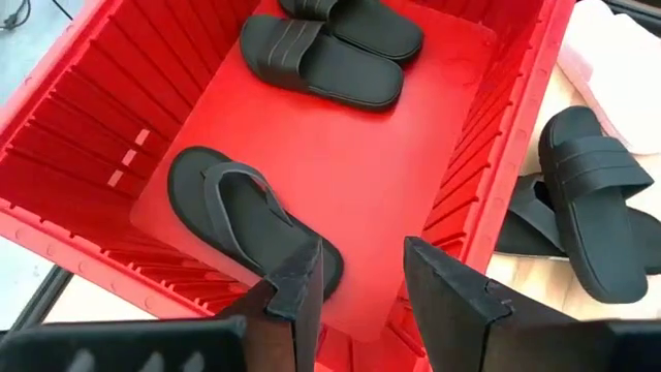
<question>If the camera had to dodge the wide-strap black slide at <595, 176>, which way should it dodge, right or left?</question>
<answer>Left</answer>
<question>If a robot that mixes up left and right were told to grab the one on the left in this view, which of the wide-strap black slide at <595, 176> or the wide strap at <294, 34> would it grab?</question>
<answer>The wide-strap black slide</answer>
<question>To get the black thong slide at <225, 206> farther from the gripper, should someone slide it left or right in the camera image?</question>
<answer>Left</answer>
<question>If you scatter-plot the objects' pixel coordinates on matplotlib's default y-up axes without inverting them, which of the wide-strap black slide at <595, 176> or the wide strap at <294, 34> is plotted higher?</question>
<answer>The wide-strap black slide</answer>
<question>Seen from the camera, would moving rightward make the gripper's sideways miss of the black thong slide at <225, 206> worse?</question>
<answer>Yes</answer>
